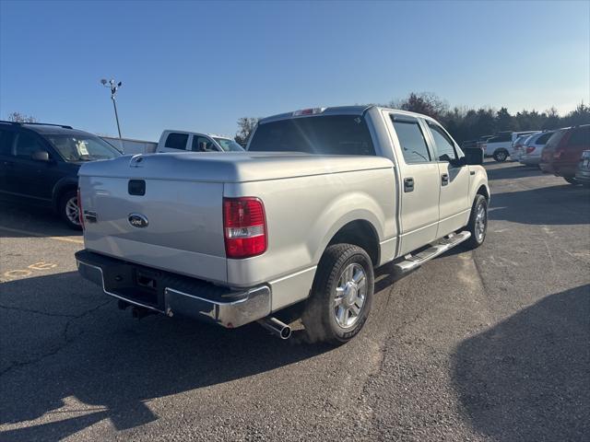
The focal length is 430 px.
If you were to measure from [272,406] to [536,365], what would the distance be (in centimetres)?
206

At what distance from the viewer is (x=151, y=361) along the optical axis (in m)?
3.49

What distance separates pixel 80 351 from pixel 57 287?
67.5 inches

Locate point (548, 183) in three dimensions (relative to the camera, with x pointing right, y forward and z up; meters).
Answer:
(9.17, 15.76, 1.35)

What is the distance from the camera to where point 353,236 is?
12.7 feet

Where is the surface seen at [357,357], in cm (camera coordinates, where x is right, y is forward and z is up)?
(50, 352, -111)

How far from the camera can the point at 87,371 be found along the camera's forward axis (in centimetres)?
334

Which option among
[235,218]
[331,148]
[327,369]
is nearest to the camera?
[235,218]

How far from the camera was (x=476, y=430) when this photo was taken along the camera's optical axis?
262cm

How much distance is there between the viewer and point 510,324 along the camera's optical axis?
13.3ft

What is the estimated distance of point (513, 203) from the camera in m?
11.6

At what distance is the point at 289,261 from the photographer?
299 cm

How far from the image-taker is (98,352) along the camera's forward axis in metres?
3.63

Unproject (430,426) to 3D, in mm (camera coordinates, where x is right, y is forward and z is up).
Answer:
(827, 2662, -1261)

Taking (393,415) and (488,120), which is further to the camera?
(488,120)

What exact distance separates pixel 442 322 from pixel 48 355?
3483 mm

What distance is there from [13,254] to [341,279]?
529 centimetres

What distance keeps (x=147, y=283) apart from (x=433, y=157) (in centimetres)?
352

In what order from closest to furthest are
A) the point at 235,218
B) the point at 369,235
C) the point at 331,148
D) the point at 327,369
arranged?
the point at 235,218 < the point at 327,369 < the point at 369,235 < the point at 331,148

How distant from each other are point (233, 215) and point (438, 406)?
6.00ft

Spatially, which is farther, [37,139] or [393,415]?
[37,139]

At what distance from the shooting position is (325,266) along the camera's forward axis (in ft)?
11.0
